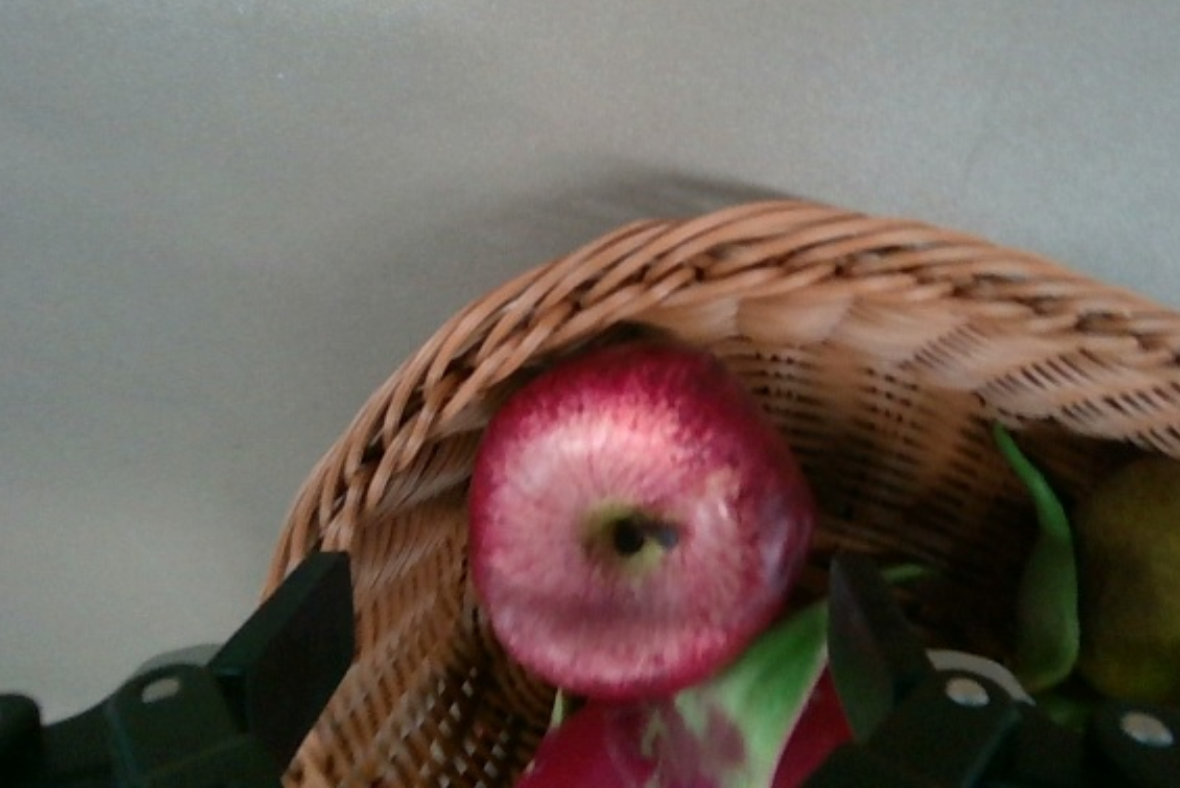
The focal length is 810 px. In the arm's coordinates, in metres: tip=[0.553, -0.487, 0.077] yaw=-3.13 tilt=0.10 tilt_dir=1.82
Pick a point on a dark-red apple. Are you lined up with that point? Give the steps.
Dark-red apple: pixel (635, 519)
Spot straight below the gripper: (590, 601)
Error right in the image ≈ 0.010 m
Error up in the image ≈ 0.021 m
Image right, in the arm's axes = (cos(yaw), sin(yaw)) = (cos(-3.13), sin(-3.13)) = (-1.000, -0.012)
Image up, in the arm's axes = (-sin(yaw), cos(yaw)) = (0.012, -1.000)
Move = error right × image right + error up × image up = 0.010 × (-1.000, -0.012) + 0.021 × (0.012, -1.000) = (-0.010, -0.021) m
New position = tip + move = (0.553, -0.487) + (-0.010, -0.021) = (0.543, -0.508) m
Length of the move = √((-0.010)² + (-0.021)²) = 0.023 m
Lined up (within 0.02 m)? 0.023 ≥ 0.02, so no
